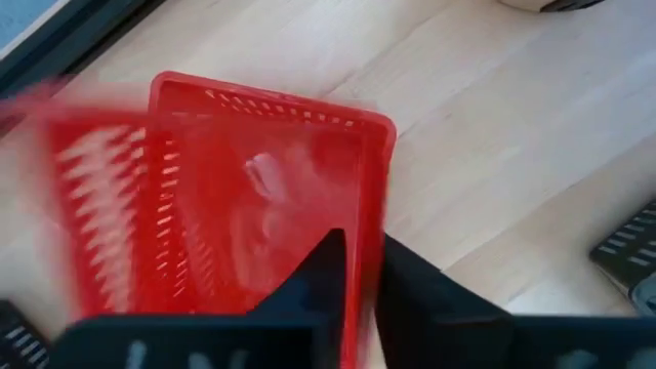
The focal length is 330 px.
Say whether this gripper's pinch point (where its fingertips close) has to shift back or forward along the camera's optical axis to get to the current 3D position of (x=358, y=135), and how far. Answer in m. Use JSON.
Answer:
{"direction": "forward", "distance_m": 0.088}

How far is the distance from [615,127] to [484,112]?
0.080 m

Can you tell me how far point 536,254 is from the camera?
22.4 centimetres

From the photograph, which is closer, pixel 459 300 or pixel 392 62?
pixel 459 300

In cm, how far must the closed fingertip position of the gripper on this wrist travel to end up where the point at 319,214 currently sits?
9.2

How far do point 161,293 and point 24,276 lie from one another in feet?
0.424

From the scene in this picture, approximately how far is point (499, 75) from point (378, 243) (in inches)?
6.24

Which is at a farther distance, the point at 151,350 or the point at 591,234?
the point at 591,234

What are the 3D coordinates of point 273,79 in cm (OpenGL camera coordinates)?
(-3.2, 6.2, -19.9)

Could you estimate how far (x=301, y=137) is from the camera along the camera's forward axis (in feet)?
0.629

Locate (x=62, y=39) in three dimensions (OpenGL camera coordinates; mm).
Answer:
(-149, 82, -186)

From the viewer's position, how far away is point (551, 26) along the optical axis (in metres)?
0.193

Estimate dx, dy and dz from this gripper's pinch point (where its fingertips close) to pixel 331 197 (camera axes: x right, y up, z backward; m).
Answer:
(-0.007, 0.011, -0.089)

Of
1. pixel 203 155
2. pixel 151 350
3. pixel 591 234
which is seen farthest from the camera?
pixel 591 234

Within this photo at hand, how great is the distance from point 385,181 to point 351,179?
3.0 cm

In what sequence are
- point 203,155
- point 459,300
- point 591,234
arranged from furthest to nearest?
point 591,234 > point 203,155 > point 459,300

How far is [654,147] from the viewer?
0.660 feet

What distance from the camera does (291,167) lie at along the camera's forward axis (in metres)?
0.193

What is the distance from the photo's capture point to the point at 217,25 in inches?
7.63

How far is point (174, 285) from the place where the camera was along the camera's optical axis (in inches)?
7.65

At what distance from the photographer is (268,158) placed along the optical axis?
0.191 m

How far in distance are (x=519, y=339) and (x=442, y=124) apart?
184 millimetres

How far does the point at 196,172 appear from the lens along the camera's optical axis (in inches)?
7.36

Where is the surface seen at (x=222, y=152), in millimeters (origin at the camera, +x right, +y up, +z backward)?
(-58, 18, -188)

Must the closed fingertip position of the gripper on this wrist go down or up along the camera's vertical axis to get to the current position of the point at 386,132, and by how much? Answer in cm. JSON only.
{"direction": "up", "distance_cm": 5.0}

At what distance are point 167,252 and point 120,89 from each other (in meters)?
0.104
